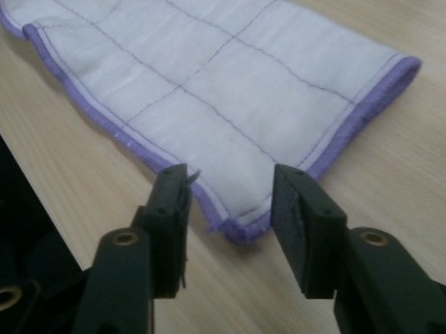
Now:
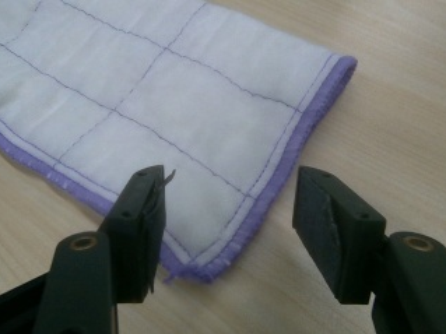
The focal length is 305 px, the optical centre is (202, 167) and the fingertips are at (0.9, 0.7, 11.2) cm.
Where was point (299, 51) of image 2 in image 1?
[363, 48]
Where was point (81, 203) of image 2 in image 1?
[140, 161]
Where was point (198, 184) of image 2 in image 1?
[246, 157]
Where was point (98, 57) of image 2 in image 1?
[172, 40]
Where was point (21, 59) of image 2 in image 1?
[107, 36]
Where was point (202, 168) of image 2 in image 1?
[251, 144]
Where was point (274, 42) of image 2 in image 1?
[339, 39]
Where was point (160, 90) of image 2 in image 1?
[223, 72]
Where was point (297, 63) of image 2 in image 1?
[358, 59]
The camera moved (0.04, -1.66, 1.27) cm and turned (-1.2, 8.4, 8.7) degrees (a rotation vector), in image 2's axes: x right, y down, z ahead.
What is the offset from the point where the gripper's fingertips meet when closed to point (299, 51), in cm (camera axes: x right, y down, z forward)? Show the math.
Same point in image 1: (363, 48)
Lens distortion: small
Corrected for the turn = (363, 48) rotated by (1.2, -8.4, -8.7) degrees = (292, 29)
Disparity in y = 29 - 51 = -22 px
Pixels from centre = 29 - 167 = -138 px
Depth = (focal length × move down - pixels from centre × move ahead) / disparity = (305 × (-1.66) - (-138) × 1.27) / (-22) = (-506.3 - (-175.26)) / (-22) = -331.04 / (-22) = 15.0 cm
Right of the camera = (x - centre x) × depth / focal length = (299 - 202) × 15.0 / 305 = 4.8 cm
Down from the camera = (y - centre y) × depth / focal length = (51 - 167) × 15.0 / 305 = -5.7 cm
Offset = (right, down, depth) - fingertips = (4.8, -5.7, 15.0) - (0.9, 0.7, 11.2) = (3.9, -6.4, 3.8) cm
Between the fingers? no
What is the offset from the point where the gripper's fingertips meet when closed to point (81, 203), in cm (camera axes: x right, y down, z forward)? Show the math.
Same point in image 1: (140, 161)
Lens distortion: small
Corrected for the turn = (140, 161) rotated by (1.2, -8.4, -8.7) degrees = (91, 168)
Disparity in y = 168 - 203 = -35 px
Pixels from centre = 168 - 167 = 1 px
Depth = (focal length × move down - pixels from centre × move ahead) / disparity = (305 × (-1.66) - 1 × 1.27) / (-35) = (-506.3 - 1.27) / (-35) = -507.57 / (-35) = 14.5 cm
Right of the camera = (x - centre x) × depth / focal length = (81 - 202) × 14.5 / 305 = -5.8 cm
Down from the camera = (y - centre y) × depth / focal length = (203 - 167) × 14.5 / 305 = 1.7 cm
Offset = (right, down, depth) - fingertips = (-5.8, 1.7, 14.5) - (0.9, 0.7, 11.2) = (-6.7, 1.0, 3.3) cm
Between the fingers? no
